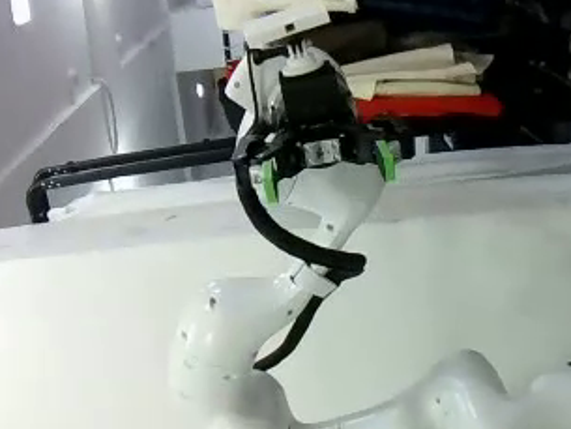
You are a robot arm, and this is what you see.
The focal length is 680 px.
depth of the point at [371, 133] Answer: The depth is 584 millimetres.
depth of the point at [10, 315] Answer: The depth is 2023 millimetres.
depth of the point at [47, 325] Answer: The depth is 2023 millimetres.
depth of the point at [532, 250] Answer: The depth is 1868 millimetres.
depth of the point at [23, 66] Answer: The depth is 3017 millimetres.
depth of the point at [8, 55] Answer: The depth is 2850 millimetres.
